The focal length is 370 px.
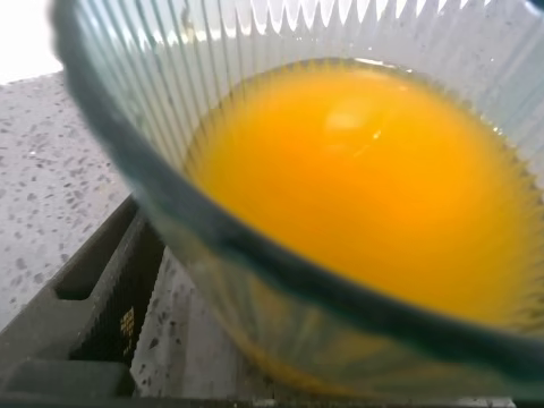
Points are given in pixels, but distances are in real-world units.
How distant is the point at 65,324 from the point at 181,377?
0.175 feet

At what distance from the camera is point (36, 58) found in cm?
18.3

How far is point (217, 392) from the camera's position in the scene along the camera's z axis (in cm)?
11.2

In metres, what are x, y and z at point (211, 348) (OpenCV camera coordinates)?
(-0.020, 0.047, 0.118)

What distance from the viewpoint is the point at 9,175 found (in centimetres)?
15.0

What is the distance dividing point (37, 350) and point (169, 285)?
0.207 feet

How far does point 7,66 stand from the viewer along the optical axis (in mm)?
180

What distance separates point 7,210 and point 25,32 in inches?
3.55

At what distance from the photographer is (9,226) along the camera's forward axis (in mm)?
138

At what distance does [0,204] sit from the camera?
142 mm

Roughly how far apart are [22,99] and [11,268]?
8.6 cm

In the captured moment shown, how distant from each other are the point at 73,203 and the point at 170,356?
7.2 cm

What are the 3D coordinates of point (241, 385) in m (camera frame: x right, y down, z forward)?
(-0.009, 0.056, 0.113)

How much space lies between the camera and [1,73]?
0.588ft

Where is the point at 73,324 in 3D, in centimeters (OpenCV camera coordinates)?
(-3.8, 2.3, 7.1)

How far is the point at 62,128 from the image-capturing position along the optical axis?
6.43 inches

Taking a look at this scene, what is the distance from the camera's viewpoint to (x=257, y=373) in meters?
0.115
